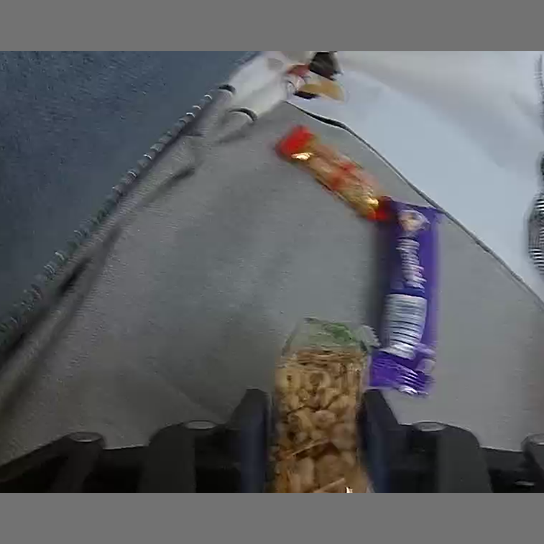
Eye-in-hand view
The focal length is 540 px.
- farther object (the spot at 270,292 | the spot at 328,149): The spot at 328,149
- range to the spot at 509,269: 349 millimetres
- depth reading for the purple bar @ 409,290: 259 millimetres
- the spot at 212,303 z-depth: 228 millimetres
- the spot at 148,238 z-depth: 228 millimetres
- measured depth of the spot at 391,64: 389 millimetres
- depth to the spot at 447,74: 386 millimetres
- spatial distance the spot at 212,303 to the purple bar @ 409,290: 98 millimetres
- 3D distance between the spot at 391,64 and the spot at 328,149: 143 millimetres
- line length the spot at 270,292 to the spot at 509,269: 197 millimetres
